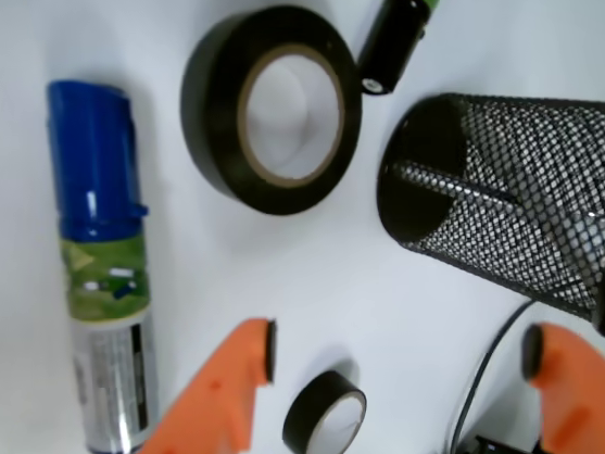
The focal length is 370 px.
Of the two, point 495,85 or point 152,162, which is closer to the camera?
point 152,162

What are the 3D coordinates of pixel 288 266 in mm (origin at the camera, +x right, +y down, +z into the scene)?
(-6, 17, 159)

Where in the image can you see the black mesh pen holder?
(541,187)

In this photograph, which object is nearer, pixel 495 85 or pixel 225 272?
pixel 225 272

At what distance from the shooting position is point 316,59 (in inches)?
4.60

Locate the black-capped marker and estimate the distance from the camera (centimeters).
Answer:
(393, 35), 14.0 centimeters

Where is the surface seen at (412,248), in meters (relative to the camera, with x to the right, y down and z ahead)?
(0.059, 0.011, 0.198)

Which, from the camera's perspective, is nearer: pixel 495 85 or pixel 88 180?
pixel 88 180

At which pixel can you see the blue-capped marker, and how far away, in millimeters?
(100, 286), 92 millimeters

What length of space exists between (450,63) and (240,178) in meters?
0.144

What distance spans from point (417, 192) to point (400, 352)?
133 millimetres

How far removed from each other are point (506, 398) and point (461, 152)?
0.480 metres

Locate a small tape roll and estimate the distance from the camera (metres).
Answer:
[325, 420], 0.185 metres

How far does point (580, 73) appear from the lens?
12.87 inches

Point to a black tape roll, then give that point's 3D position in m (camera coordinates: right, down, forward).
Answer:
(272, 105), at (-0.010, -0.041, 0.129)

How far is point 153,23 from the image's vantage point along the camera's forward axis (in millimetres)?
99

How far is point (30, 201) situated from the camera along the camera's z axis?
93mm

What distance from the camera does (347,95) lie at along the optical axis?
0.426 ft

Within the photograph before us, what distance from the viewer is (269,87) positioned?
12.6 cm

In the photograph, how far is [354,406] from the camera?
201mm

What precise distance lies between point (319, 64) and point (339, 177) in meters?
0.040

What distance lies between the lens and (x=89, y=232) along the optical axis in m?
0.088
